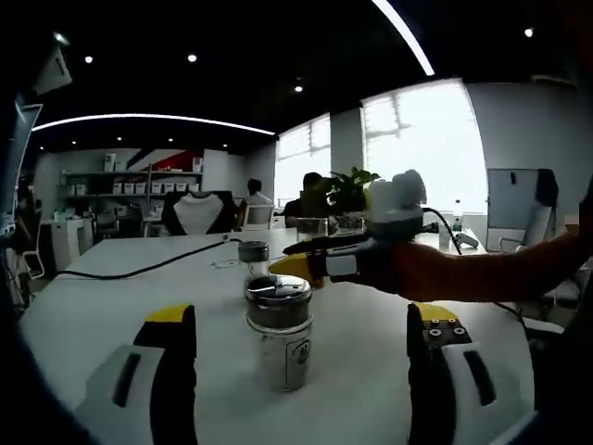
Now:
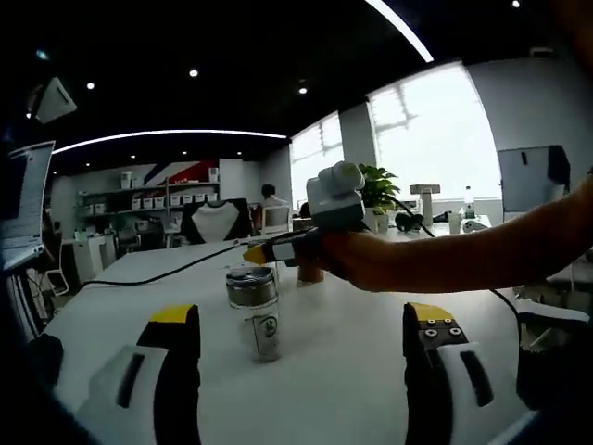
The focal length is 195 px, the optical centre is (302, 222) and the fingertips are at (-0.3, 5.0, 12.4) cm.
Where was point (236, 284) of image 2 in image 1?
[263, 301]
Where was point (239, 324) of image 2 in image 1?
[258, 346]
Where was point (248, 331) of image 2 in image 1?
[273, 356]
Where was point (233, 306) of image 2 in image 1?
[253, 326]
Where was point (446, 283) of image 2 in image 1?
[487, 295]
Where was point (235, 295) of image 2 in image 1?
[260, 314]
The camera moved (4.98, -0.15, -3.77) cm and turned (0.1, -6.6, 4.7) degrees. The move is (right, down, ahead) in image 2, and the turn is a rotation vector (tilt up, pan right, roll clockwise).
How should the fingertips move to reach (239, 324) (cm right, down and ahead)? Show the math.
Same point in image 1: (258, 346)
Lens distortion: too large to triangulate
Estimated depth ≈ 15.0 cm
Right of the camera ≈ -5.6 cm
Down from the camera ≈ 9.1 cm
From the fingertips = (right, down, depth) - fingertips = (-5.6, 9.1, 15.0) - (-0.3, 5.0, 12.4) = (-5.3, 4.1, 2.6) cm
Between the fingers? no
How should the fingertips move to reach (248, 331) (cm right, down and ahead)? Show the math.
Same point in image 1: (273, 356)
Lens distortion: too large to triangulate
Estimated depth ≈ 14.6 cm
Right of the camera ≈ -4.7 cm
Down from the camera ≈ 9.5 cm
From the fingertips = (right, down, depth) - fingertips = (-4.7, 9.5, 14.6) - (-0.3, 5.0, 12.4) = (-4.4, 4.5, 2.2) cm
Between the fingers? no
